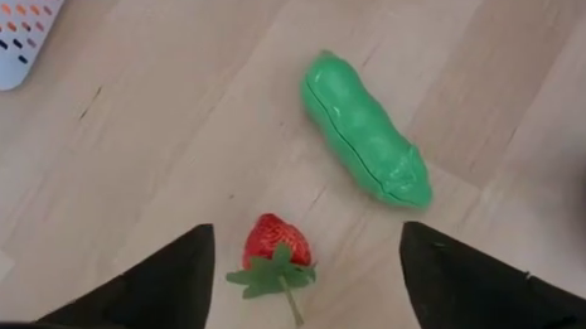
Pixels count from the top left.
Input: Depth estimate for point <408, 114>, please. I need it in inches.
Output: 8.6 inches
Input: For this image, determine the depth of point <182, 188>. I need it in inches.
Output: 8.3 inches
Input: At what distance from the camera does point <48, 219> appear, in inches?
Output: 8.1 inches
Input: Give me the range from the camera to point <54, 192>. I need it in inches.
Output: 8.3 inches
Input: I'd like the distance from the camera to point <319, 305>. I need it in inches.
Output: 7.7 inches
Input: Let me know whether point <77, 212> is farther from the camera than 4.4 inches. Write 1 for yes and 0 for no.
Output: 1
